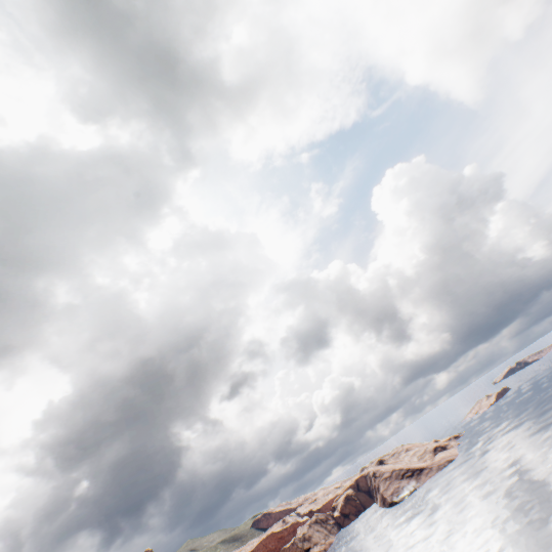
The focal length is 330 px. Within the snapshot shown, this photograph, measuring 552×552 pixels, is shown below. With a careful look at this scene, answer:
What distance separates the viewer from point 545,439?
76942 mm

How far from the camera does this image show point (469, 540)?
56.6 metres

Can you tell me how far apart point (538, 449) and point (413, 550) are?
35.0m

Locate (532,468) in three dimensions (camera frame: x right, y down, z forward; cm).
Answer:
(4991, 3730, 6713)

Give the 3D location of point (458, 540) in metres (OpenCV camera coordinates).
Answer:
(31.13, 45.07, 59.10)

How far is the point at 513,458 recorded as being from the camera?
7895cm

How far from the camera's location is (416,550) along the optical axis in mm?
66243

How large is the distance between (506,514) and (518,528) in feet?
23.8

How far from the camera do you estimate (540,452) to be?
7213cm

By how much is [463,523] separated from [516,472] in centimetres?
1679

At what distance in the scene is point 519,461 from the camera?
74836 mm

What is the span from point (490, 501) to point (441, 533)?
36.3ft

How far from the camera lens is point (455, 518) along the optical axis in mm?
68444

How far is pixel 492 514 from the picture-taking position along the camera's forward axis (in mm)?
59890

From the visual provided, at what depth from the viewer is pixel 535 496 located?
185 ft

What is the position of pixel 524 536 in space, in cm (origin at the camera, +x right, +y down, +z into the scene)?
(3419, 3562, 4768)
